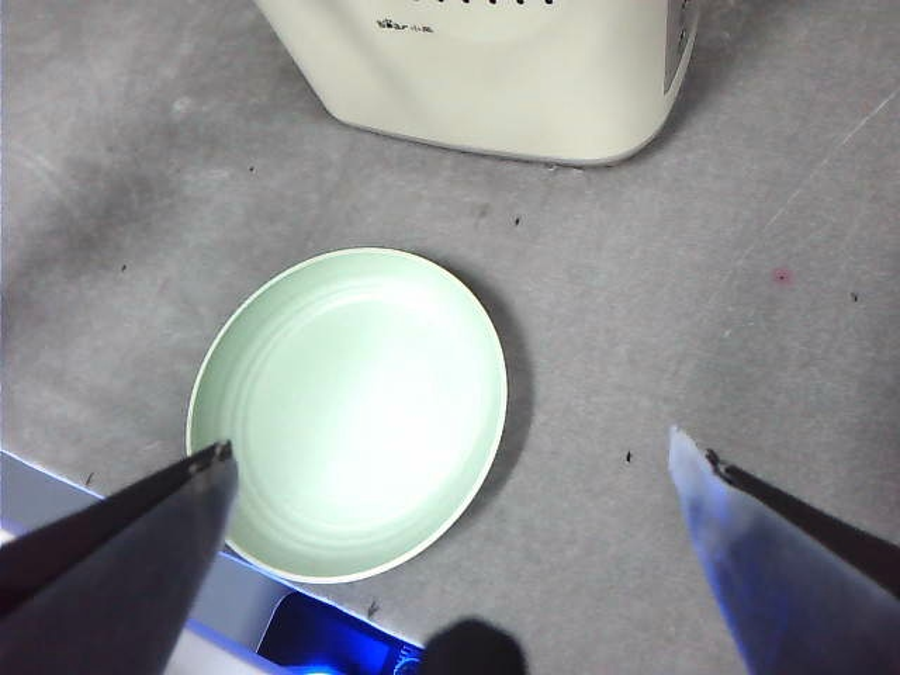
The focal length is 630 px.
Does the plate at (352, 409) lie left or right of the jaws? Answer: Left.
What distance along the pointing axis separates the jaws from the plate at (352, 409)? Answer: Roughly 9.0 in.
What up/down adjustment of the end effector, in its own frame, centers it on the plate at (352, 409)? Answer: 4.3 in down.
